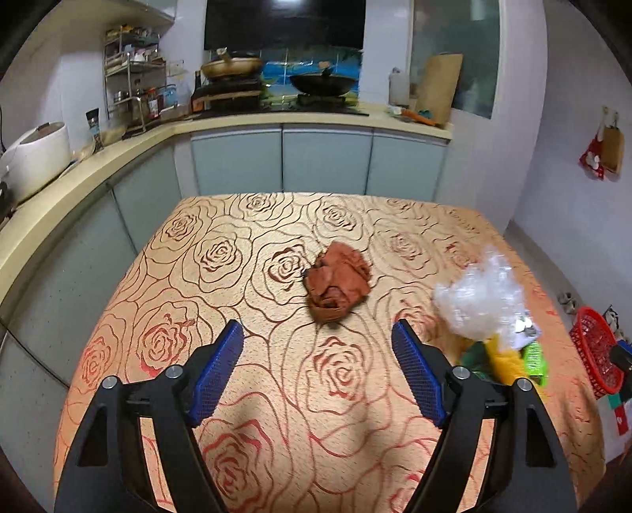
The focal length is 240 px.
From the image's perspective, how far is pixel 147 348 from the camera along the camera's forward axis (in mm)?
192

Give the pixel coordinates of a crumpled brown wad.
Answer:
(338, 285)

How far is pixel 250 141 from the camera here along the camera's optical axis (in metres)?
0.823

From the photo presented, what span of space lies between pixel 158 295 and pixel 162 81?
1408mm

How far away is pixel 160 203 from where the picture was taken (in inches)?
28.36

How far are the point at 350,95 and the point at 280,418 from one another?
1521mm

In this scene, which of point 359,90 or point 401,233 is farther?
point 359,90

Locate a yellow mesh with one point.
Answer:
(504, 361)

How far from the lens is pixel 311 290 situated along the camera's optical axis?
0.726 ft

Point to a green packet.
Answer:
[535,361]

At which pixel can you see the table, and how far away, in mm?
(221, 252), 313 mm

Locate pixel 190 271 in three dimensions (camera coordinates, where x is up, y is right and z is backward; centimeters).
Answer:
(-1.2, -15.9, -28.1)

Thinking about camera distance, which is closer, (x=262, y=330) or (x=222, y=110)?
(x=262, y=330)

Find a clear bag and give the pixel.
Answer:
(480, 301)

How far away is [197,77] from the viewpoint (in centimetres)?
92.9

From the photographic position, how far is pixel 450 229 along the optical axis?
0.390 metres

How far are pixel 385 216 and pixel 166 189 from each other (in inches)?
30.82

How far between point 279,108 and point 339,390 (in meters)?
1.041

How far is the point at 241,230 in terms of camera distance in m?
0.354

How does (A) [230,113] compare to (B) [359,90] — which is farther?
(B) [359,90]

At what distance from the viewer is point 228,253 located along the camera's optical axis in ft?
1.018

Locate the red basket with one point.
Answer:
(597, 351)

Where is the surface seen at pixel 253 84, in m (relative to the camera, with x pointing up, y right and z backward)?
(0.729, -0.255, -0.777)
